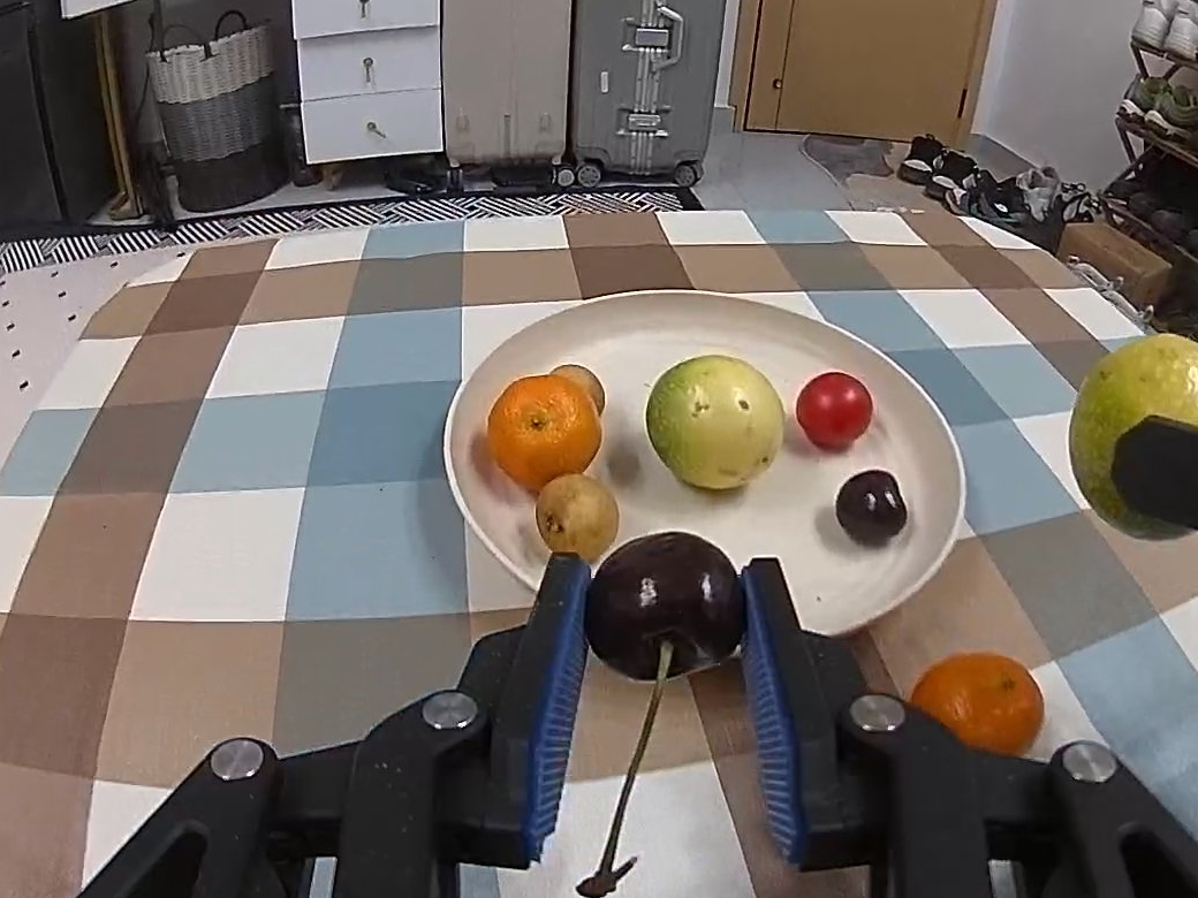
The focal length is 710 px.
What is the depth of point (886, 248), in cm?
55.0
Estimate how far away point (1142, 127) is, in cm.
156.8
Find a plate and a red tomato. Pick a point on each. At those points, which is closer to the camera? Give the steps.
Plate: at (628, 339), depth ≈ 38.2 cm
Red tomato: at (833, 405), depth ≈ 32.4 cm
Depths: 32.4 < 38.2
Closer to the camera: red tomato
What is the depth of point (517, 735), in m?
0.07
